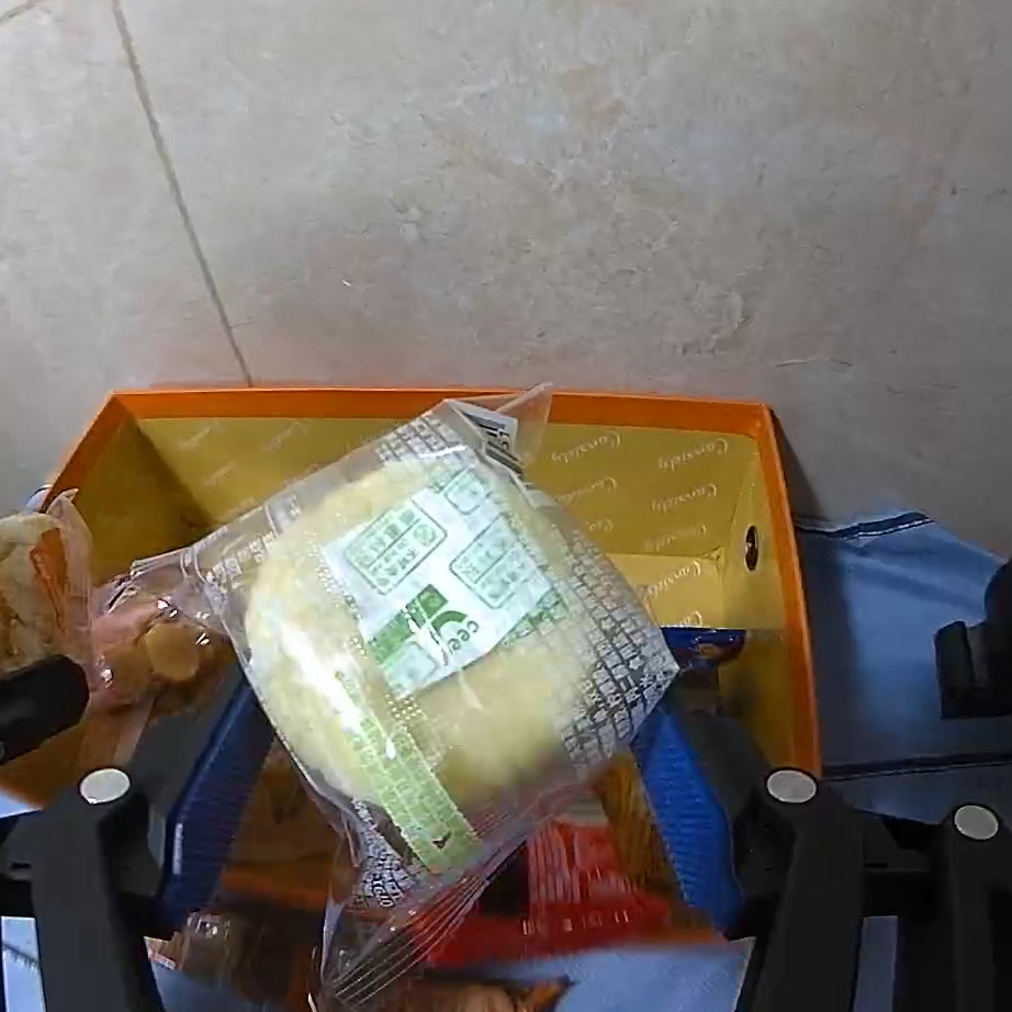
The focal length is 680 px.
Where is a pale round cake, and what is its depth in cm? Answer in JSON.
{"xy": [448, 666], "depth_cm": 9.1}
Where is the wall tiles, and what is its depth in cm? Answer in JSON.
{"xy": [558, 116], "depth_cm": 20.2}
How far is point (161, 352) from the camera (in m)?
0.33
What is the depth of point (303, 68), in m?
0.20
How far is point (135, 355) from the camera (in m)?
0.34
